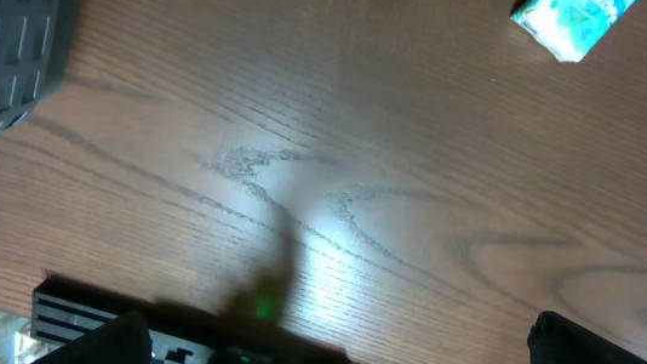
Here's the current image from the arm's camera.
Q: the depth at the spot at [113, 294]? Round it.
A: 15 in.
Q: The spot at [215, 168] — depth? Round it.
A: 13 in.
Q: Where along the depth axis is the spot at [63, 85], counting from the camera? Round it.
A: 12 in.
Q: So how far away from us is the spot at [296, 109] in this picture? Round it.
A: 12 in.
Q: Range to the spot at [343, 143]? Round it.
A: 12 in.
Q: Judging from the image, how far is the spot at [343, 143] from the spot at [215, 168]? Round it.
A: 4 in.
